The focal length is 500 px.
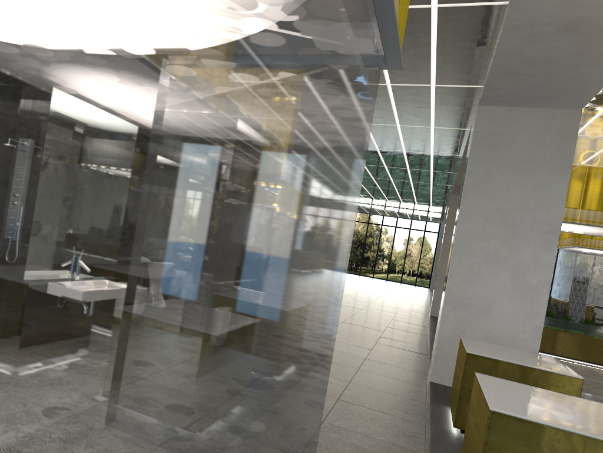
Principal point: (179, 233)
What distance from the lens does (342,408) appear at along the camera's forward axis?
718cm

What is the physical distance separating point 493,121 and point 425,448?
21.2 feet

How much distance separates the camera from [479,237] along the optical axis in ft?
31.1

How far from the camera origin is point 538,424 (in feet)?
13.1

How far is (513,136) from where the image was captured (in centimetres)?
931

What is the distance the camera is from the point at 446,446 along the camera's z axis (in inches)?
251

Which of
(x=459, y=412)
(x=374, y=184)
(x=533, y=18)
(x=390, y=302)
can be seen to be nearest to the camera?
(x=533, y=18)

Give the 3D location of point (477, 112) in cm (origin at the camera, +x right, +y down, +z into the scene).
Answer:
(570, -232, 959)

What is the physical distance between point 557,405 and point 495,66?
17.4 feet

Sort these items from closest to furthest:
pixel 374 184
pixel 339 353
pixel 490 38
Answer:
pixel 490 38 < pixel 339 353 < pixel 374 184

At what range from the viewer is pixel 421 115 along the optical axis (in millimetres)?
12706

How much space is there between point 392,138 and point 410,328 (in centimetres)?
624

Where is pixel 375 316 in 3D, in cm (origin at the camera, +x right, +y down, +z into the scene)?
(720, 301, 1843)

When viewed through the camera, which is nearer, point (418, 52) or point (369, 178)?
point (418, 52)

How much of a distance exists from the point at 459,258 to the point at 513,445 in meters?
6.26

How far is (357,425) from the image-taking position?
21.6 ft

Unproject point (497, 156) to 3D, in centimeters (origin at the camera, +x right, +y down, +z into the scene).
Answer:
(595, -146, 941)

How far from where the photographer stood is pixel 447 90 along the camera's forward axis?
34.8 feet

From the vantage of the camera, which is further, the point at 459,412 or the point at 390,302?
the point at 390,302

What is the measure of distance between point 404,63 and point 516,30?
314cm

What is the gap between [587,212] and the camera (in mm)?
15047

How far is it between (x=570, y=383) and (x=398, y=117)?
28.0 feet

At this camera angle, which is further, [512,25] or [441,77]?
[441,77]
